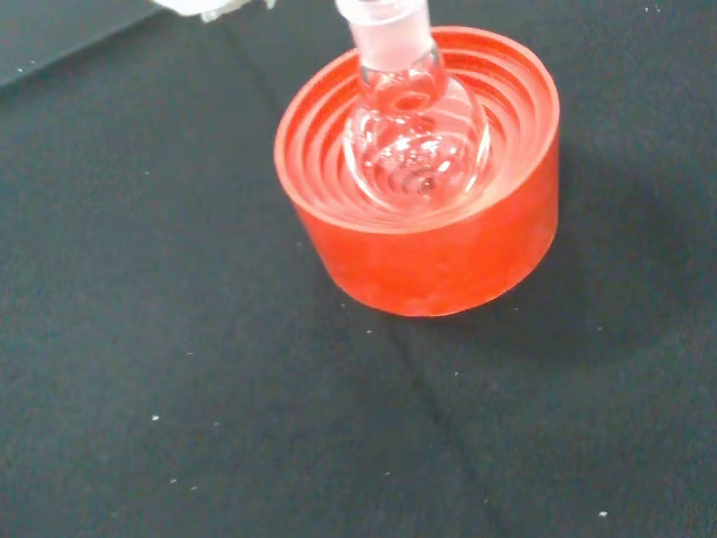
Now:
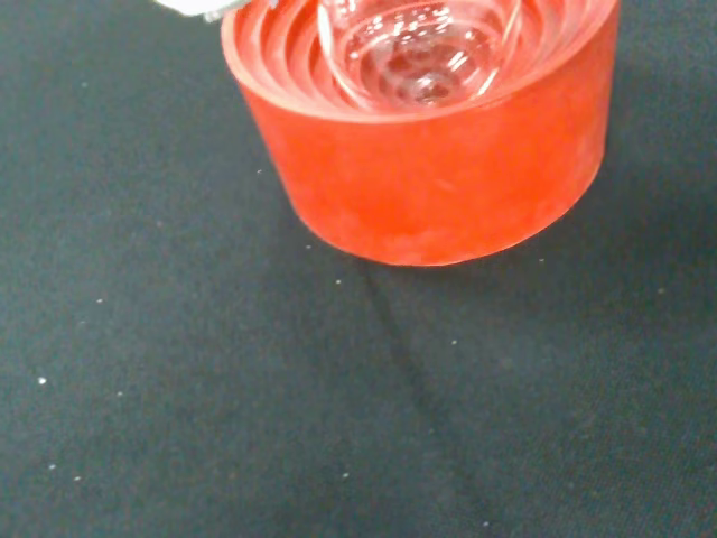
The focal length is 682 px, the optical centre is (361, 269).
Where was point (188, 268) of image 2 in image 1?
[253, 325]
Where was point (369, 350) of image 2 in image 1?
[395, 382]
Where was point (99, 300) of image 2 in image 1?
[188, 353]
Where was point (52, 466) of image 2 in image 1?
[173, 480]
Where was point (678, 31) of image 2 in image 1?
[612, 118]
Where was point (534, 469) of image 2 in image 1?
[517, 461]
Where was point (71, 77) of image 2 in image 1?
[134, 166]
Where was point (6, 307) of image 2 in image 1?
[116, 362]
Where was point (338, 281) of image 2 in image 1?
[369, 331]
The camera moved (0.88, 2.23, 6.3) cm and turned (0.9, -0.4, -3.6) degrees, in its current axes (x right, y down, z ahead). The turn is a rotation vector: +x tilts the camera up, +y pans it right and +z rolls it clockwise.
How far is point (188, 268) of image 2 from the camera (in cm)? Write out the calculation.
In image 1: (253, 325)
Lens distortion: small
With the camera's turn undone = (253, 325) rotated by (-0.9, 0.4, 3.6) degrees = (254, 329)
Disparity in x = 254 - 188 = 66 px
Pixels from centre = 254 - 361 = -107 px
Depth = (focal length * move right - pixels from centre * move ahead) / disparity = (682 * 0.88 - (-107) * 6.3) / 66 = (600.16 - (-674.1)) / 66 = 1274.26 / 66 = 19.3 cm
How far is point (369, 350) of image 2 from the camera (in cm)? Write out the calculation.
In image 1: (395, 382)
Lens distortion: small
With the camera's turn undone = (395, 382) rotated by (-0.9, 0.4, 3.6) degrees = (392, 395)
Disparity in y = 395 - 350 = 45 px
Pixels from centre = 395 - 269 = 126 px
Depth = (focal length * move down - pixels from centre * move ahead) / disparity = (682 * 2.23 - 126 * 6.3) / 45 = (1520.86 - 793.8) / 45 = 727.06 / 45 = 16.2 cm
